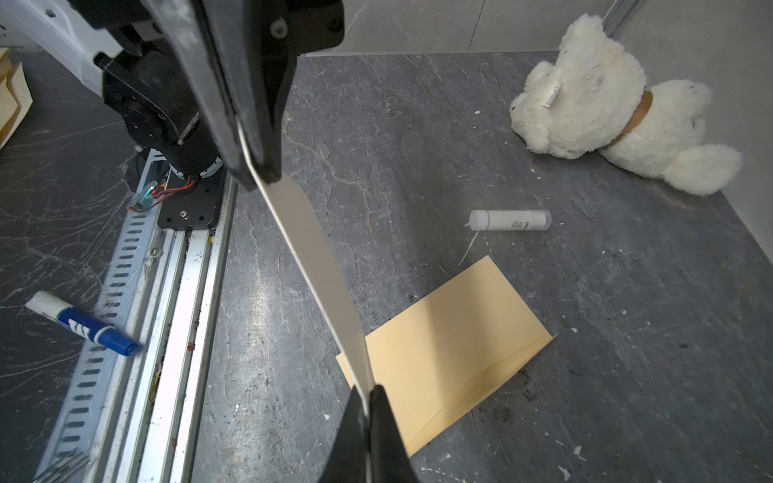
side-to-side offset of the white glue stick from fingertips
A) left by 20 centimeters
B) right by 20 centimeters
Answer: B
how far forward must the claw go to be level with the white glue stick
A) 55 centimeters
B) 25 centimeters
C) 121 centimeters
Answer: B
